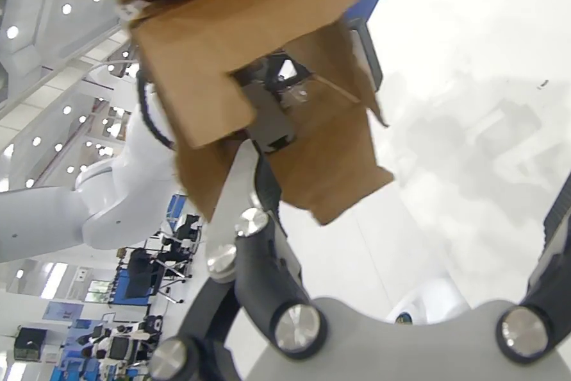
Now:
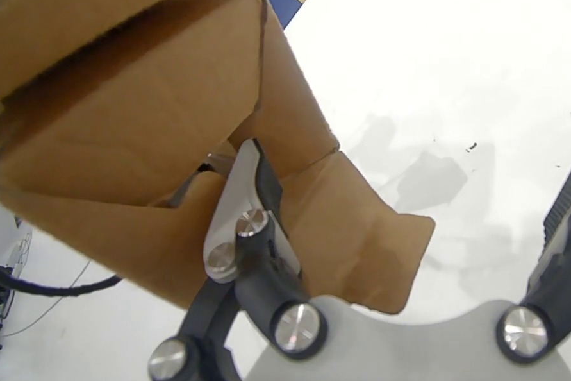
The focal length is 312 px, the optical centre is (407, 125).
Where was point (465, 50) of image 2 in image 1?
out of view
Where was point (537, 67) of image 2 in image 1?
out of view
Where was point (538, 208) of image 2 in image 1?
out of view
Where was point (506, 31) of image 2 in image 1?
out of view
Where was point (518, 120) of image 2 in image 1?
out of view
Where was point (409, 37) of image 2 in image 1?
out of view
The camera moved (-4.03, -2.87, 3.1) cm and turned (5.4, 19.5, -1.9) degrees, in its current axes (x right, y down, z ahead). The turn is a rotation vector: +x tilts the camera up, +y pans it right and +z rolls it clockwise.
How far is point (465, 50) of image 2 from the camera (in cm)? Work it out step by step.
Match in image 1: out of view, so can't triangulate
Estimated depth ≈ 34.6 cm
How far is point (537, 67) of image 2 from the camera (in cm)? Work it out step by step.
Match in image 1: out of view, so can't triangulate
Estimated depth ≈ 29.5 cm
